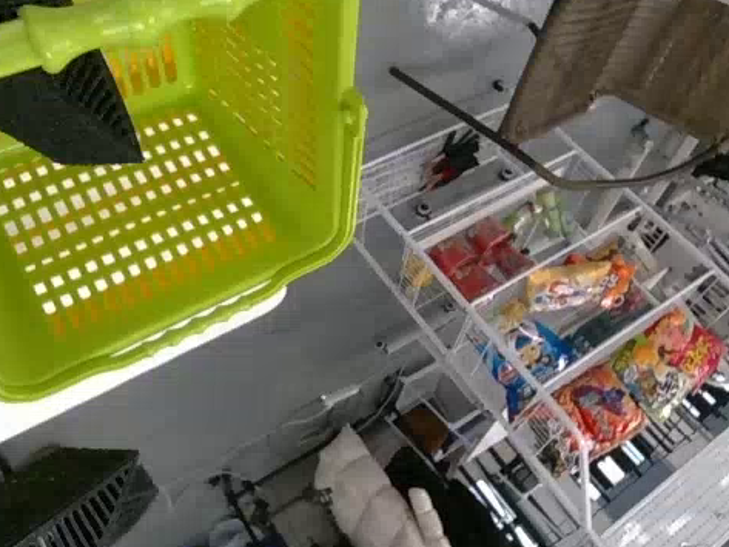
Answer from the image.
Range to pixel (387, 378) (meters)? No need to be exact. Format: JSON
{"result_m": 3.62}
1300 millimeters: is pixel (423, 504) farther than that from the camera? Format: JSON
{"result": true}
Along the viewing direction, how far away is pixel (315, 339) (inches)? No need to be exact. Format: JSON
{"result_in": 109}
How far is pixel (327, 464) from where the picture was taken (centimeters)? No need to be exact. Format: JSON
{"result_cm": 324}
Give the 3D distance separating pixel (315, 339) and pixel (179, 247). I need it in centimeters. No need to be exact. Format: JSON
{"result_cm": 236}
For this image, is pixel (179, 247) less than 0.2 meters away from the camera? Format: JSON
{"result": false}
